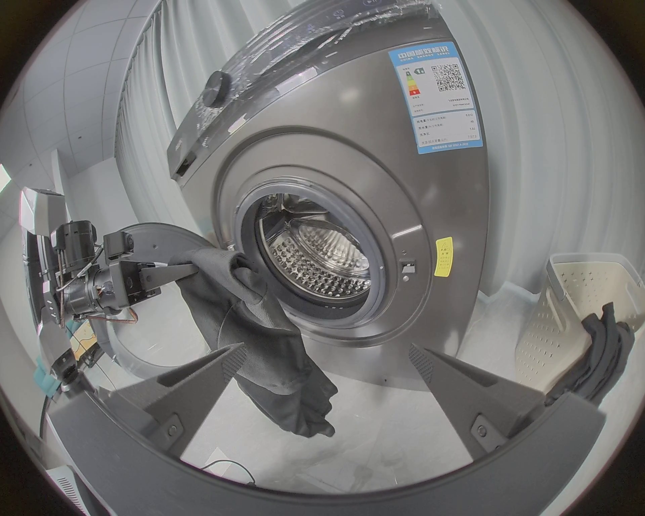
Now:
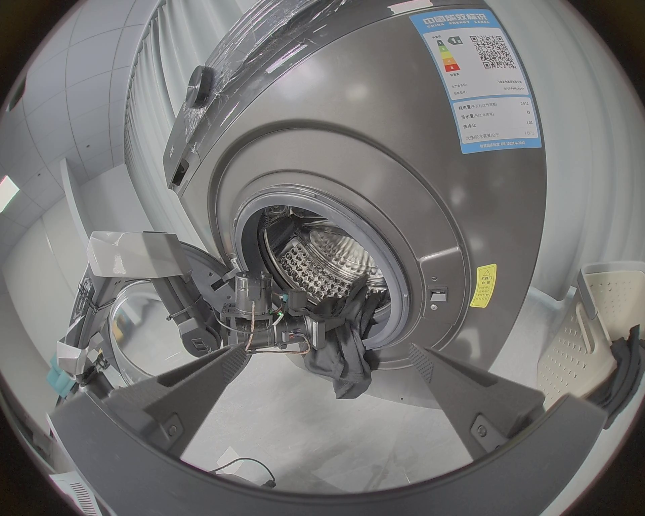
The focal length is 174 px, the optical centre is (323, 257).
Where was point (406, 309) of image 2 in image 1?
[383, 281]
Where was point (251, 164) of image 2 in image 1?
[257, 159]
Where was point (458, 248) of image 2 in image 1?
[420, 226]
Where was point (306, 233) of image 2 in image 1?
[296, 228]
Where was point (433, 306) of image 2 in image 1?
[405, 278]
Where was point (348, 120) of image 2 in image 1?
[338, 129]
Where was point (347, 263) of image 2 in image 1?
[333, 257]
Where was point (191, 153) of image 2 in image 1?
[201, 146]
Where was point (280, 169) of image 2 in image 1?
[281, 164]
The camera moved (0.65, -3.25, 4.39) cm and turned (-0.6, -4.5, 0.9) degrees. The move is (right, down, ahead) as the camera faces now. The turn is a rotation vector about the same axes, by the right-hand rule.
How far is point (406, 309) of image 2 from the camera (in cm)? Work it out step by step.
Match in image 1: (383, 281)
Lens distortion: too large to triangulate
Depth ≈ 19.9 cm
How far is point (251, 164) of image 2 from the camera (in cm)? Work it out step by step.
Match in image 1: (257, 159)
Lens distortion: too large to triangulate
Depth ≈ 19.5 cm
